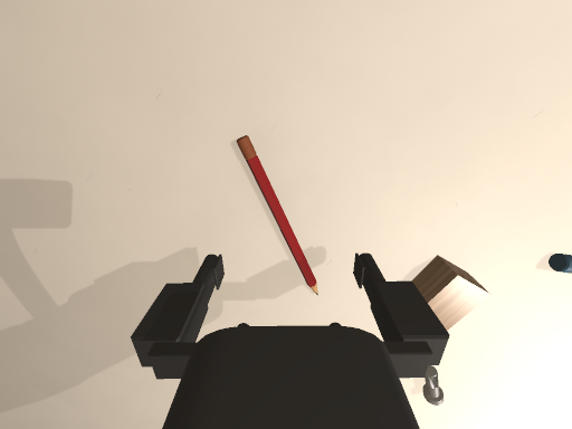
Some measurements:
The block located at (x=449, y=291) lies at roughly 18 centimeters from the camera.
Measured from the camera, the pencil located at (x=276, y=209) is 17 centimeters away.
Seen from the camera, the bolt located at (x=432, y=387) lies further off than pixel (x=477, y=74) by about 10 centimeters.
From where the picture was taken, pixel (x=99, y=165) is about 17 centimeters away.
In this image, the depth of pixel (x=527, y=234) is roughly 19 centimeters.
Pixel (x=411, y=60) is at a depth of 14 centimeters.
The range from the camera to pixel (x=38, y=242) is 20 centimeters.
